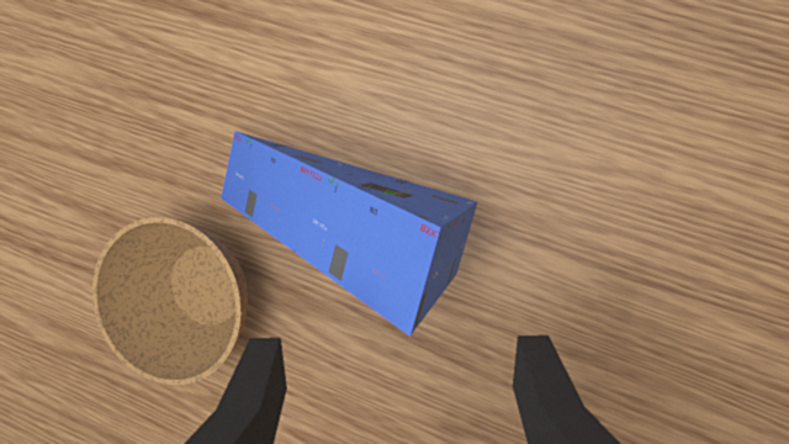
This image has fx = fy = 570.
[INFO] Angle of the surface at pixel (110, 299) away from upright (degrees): 18
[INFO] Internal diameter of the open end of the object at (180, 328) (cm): 9
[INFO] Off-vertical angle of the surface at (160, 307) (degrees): 32
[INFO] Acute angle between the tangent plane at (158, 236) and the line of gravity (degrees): 26
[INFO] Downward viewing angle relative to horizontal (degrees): 74
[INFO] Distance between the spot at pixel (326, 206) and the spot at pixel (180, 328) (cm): 15
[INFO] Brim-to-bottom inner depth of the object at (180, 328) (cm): 4
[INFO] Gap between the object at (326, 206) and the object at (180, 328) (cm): 2
